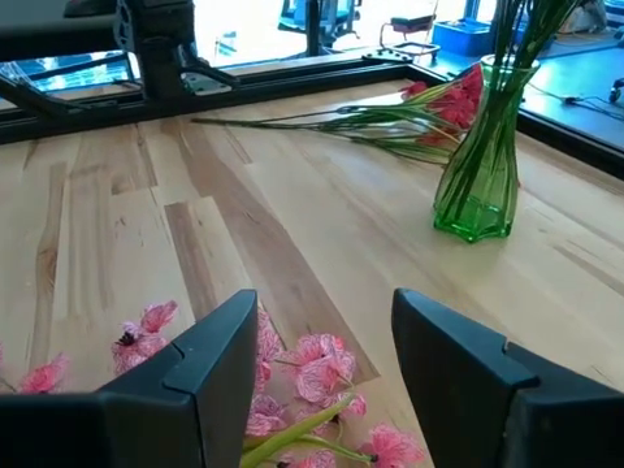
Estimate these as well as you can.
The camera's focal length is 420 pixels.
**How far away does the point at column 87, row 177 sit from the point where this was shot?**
About 42.2 centimeters.

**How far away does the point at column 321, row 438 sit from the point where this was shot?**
About 20.4 centimeters.

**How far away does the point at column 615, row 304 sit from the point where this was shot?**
About 27.9 centimeters.

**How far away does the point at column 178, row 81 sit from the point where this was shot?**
About 54.3 centimeters.

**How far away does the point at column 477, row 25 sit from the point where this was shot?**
About 363.0 centimeters.

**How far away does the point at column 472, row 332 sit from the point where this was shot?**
About 8.0 centimeters.

